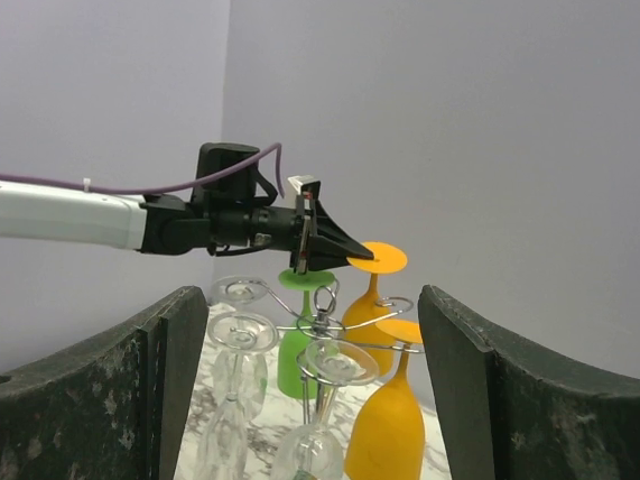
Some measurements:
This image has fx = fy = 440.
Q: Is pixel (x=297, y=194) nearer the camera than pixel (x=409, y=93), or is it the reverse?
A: pixel (x=297, y=194)
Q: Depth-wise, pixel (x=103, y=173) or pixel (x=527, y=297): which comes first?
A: pixel (x=527, y=297)
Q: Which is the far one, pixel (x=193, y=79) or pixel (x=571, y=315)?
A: pixel (x=193, y=79)
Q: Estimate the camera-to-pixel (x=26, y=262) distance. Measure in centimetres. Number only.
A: 82.6
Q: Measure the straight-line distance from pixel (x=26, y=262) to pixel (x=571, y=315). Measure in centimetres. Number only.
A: 97.9
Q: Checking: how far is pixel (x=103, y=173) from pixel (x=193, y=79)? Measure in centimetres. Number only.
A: 30.1
